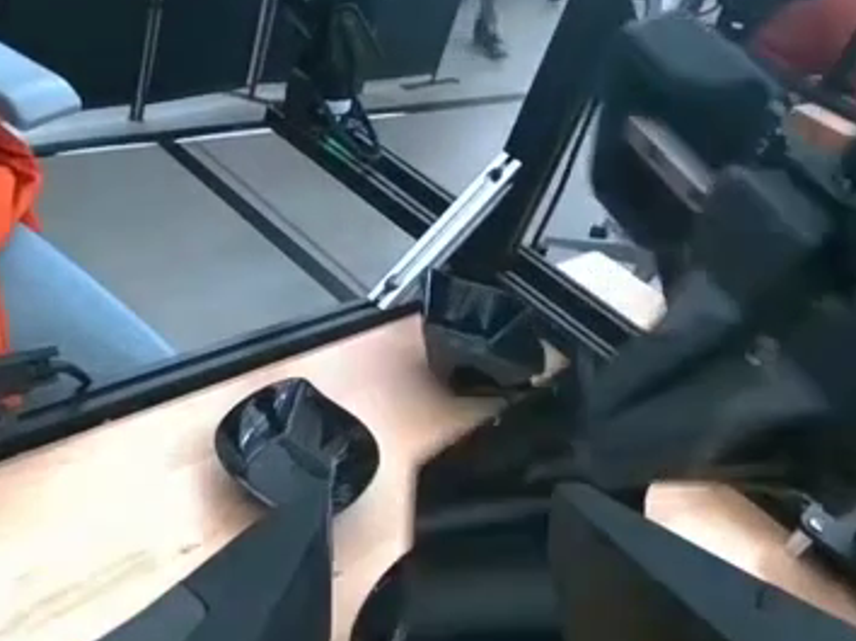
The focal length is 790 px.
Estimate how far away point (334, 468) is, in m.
0.48
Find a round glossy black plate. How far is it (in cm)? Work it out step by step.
Pixel: (291, 441)
Edges: (246, 400), (349, 502)
Size in the image = sqrt((349 - 246)^2 + (502 - 400)^2) = 145 px
Physical size: about 8.8 cm
Distance from the camera = focal length * physical size / size in the image = 790 * 8.8 / 145 = 47.9 cm
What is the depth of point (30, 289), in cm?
80.4
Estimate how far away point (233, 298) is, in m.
2.20
